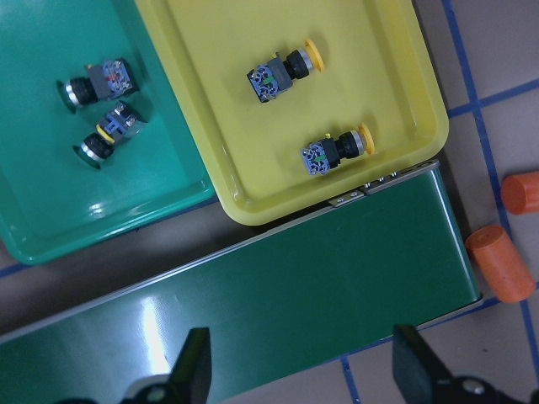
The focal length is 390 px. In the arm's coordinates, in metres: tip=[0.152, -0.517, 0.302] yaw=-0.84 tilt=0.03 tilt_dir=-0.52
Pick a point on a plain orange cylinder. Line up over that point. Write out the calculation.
Plain orange cylinder: pixel (506, 273)
Going straight down, the gripper lands at: (277, 240)
Error right in the image ≈ 0.262 m
Error up in the image ≈ -0.051 m
Image right, in the arm's axes = (cos(yaw), sin(yaw)) = (cos(-0.84), sin(-0.84)) = (0.667, -0.745)
Image up, in the arm's axes = (-sin(yaw), cos(yaw)) = (0.745, 0.667)
Move = error right × image right + error up × image up = 0.262 × (0.667, -0.745) + (-0.051) × (0.745, 0.667) = (0.137, -0.229) m
Goal = tip + move = (0.152, -0.517) + (0.137, -0.229) = (0.289, -0.746) m
Distance to move = √(0.137² + (-0.229)²) = 0.267 m
Lined up to begin with (within 0.02 m)? 0.267 ≥ 0.02, so no
